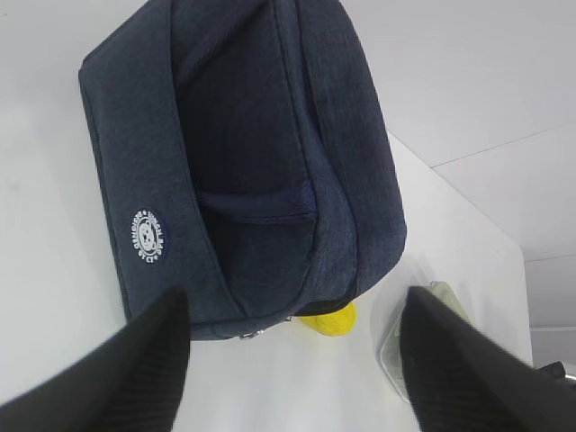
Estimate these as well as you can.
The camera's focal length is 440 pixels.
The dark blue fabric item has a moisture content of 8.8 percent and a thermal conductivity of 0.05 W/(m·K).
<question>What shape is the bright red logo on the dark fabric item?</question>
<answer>The logo is round, but it is white rather than bright red.</answer>
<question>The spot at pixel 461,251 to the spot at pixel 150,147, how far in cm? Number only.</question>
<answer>59.3</answer>
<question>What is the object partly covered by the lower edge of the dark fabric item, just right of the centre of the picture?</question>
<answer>A yellow, rounded object.</answer>
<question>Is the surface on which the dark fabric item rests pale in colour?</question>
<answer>Yes, it is pale.</answer>
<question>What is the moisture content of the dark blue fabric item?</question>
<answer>The moisture content of the dark blue fabric item is 8.8 percent.</answer>
